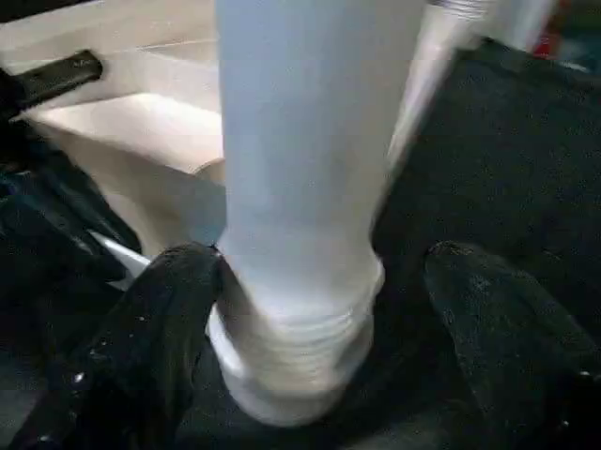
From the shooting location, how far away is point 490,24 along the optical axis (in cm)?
46.3

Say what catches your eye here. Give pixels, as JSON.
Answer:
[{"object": "leg", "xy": [311, 187]}]

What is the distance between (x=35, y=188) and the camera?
15.9cm
